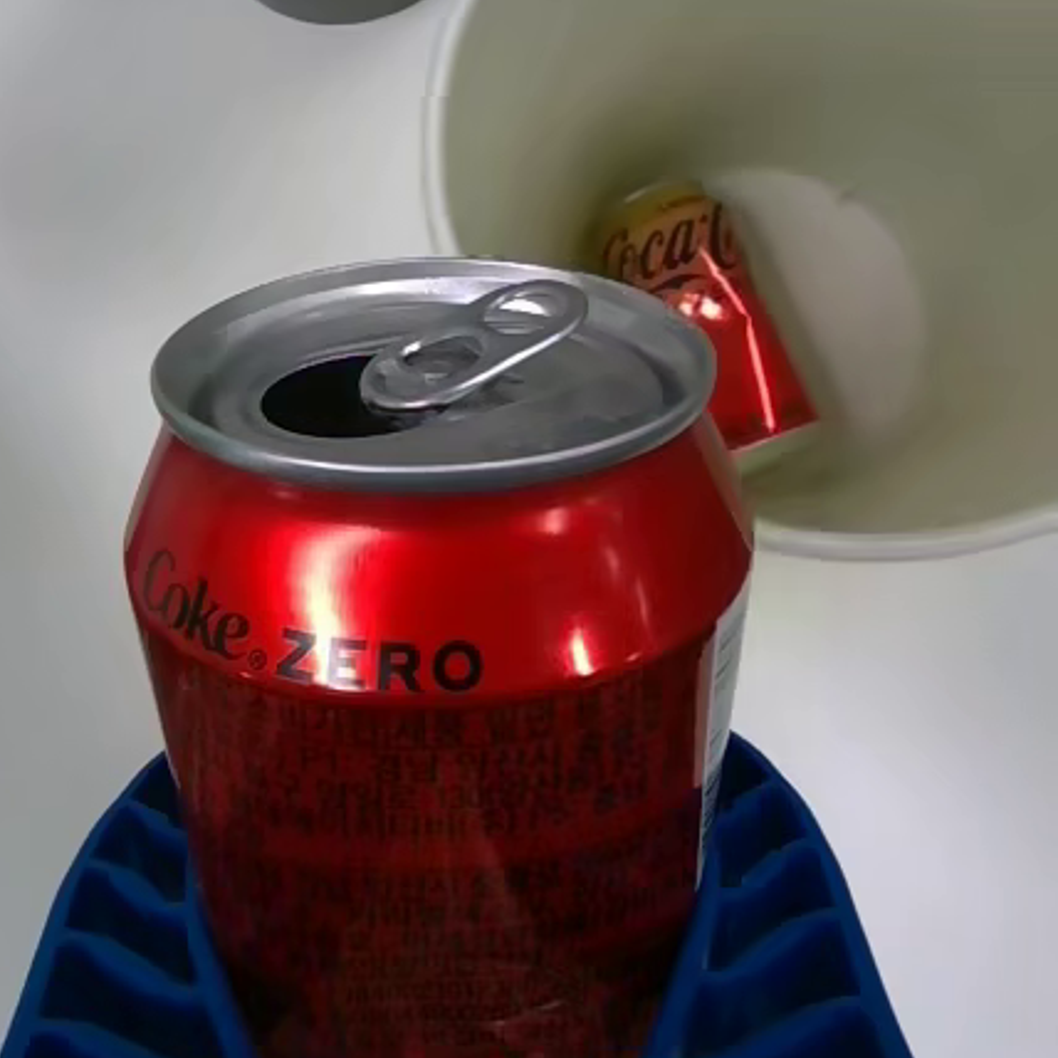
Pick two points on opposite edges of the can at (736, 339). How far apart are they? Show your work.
True size: about 12.7 cm
Edge pixels: (630, 195), (807, 436)
Size in the image = sqrt((807 - 630)^2 + (436 - 195)^2) = 299 px
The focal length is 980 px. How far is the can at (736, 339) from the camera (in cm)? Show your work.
Depth = focal length * true size / size in the image = 980 * 12.7 / 299 = 41.6 cm
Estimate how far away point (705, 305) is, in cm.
38.0
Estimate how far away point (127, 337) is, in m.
0.527
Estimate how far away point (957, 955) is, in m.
0.418
